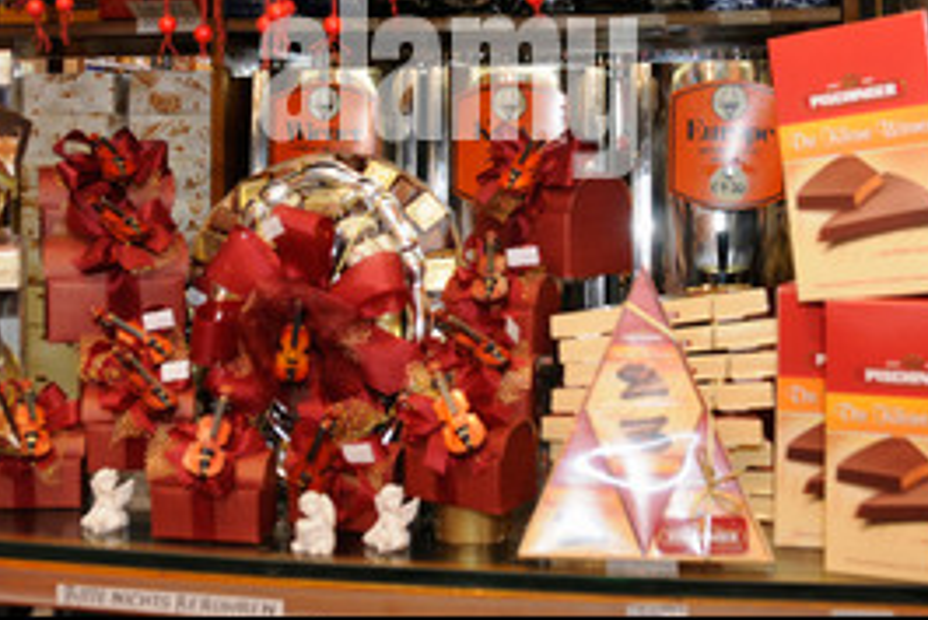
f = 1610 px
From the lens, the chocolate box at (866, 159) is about 99 cm away.
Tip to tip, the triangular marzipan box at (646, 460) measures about 17 cm.
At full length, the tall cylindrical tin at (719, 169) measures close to 21 cm.
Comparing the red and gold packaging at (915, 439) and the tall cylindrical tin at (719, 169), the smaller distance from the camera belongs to the red and gold packaging.
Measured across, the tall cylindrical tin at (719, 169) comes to 11 cm.
